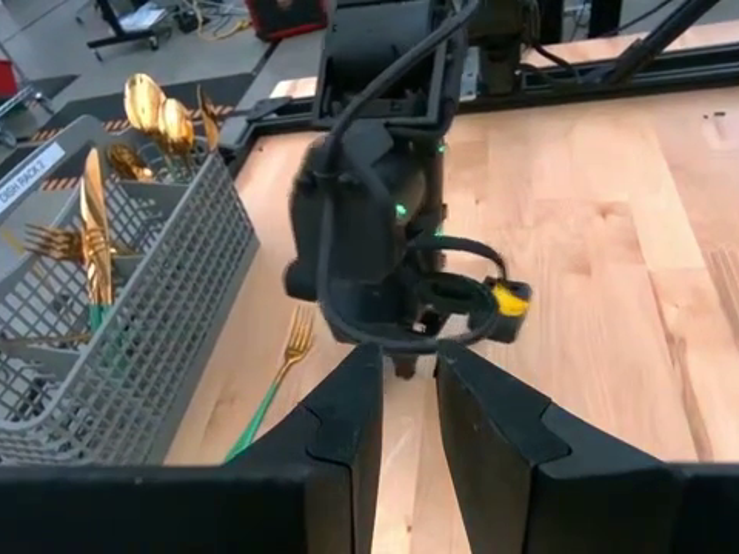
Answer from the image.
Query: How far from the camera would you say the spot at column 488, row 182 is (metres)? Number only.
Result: 0.575
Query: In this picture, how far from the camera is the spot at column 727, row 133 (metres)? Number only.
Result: 0.552
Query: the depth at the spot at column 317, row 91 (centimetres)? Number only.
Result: 30.0
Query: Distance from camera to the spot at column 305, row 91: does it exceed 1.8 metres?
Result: no
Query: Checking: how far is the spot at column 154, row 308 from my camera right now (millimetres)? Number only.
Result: 410
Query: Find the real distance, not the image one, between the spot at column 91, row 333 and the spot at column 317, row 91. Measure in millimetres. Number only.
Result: 266
